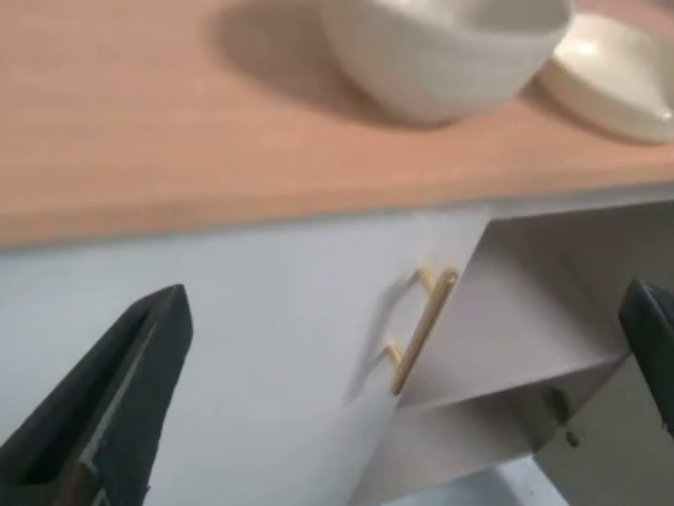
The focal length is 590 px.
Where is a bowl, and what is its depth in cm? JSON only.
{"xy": [442, 56], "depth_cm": 27.5}
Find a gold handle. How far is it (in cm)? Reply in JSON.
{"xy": [437, 286], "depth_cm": 39.4}
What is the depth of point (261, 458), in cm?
52.5
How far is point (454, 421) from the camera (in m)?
0.957
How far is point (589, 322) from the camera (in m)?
0.800
